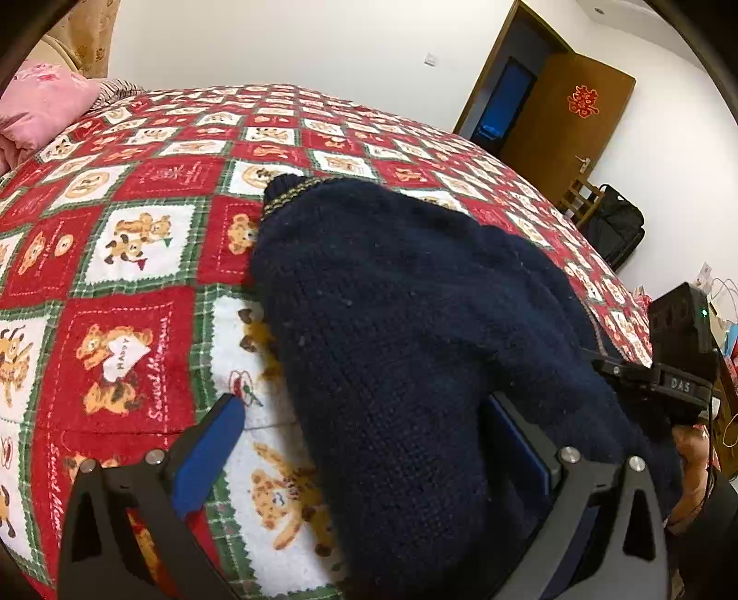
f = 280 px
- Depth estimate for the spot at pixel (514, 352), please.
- About 11.4 cm from the camera.
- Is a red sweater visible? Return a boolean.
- false
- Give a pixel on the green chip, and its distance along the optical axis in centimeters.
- This image doesn't seem to have a green chip in it.
